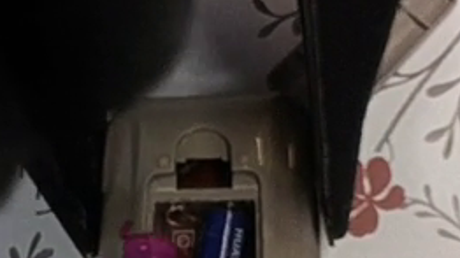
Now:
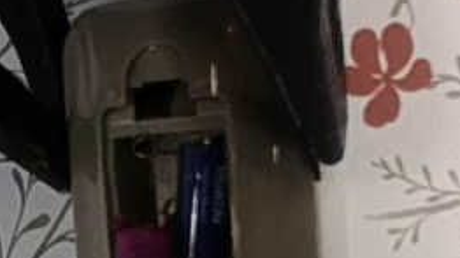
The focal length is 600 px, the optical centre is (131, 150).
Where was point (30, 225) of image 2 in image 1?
out of view
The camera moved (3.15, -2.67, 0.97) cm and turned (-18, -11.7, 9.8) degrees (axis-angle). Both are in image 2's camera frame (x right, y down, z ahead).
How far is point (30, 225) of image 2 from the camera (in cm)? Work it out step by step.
Same point in image 1: out of view, so can't triangulate
Estimated depth: about 14.9 cm
